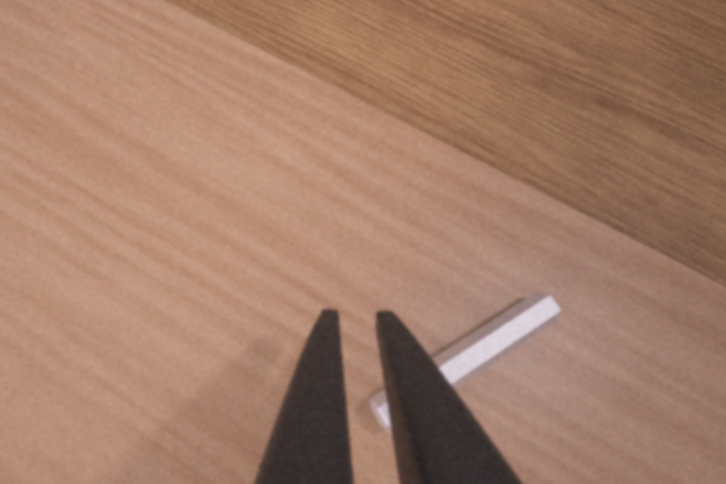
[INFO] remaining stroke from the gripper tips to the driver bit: 0.010 meters
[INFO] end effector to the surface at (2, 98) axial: 0.058 meters
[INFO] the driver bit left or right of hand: right
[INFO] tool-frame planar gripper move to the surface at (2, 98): left: 0.118 meters, up: 0.044 meters
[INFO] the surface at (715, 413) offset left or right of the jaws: right: 0.103 meters
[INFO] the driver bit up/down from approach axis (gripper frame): down: 0.015 meters
